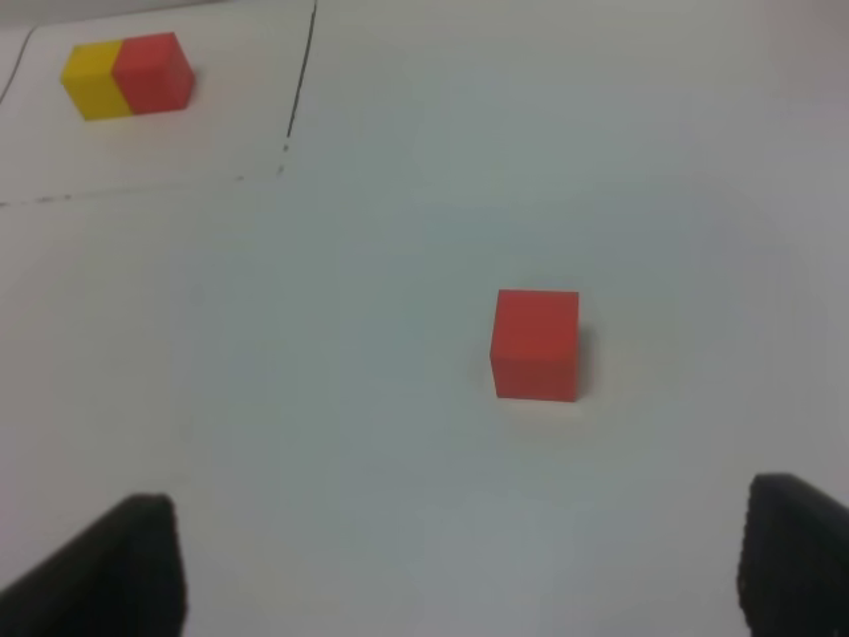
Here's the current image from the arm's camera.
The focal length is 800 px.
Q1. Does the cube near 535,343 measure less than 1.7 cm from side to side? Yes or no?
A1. No

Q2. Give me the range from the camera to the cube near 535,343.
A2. 37.2 cm

